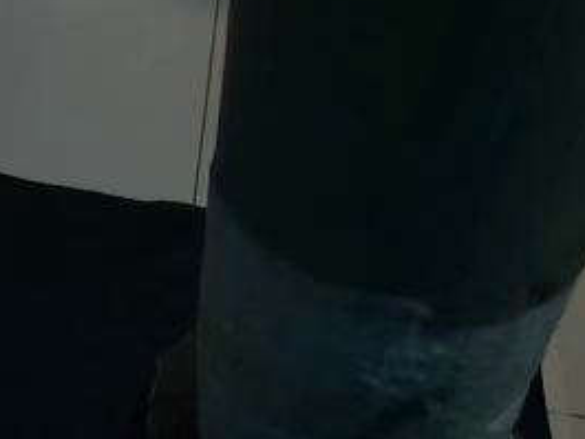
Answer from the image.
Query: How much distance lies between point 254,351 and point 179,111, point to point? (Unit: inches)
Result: 34.3
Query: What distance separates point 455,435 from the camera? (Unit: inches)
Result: 2.4
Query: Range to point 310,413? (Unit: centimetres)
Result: 5.9
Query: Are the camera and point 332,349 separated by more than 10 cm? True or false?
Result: false
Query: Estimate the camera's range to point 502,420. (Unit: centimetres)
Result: 6.5
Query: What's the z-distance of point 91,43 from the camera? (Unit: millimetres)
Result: 935
